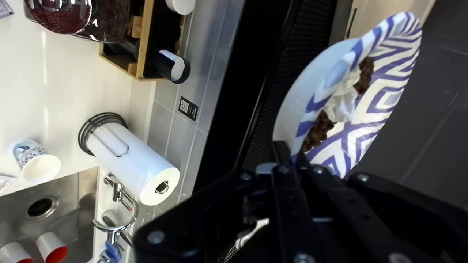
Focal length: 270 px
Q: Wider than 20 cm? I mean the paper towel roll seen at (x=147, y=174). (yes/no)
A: No
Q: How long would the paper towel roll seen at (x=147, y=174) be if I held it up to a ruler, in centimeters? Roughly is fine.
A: 32 cm
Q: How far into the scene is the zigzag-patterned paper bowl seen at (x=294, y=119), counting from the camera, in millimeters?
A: 154 mm
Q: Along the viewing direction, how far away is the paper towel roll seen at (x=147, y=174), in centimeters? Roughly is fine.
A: 74 cm
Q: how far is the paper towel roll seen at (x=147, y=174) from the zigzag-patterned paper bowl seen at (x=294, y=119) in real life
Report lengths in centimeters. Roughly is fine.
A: 66 cm
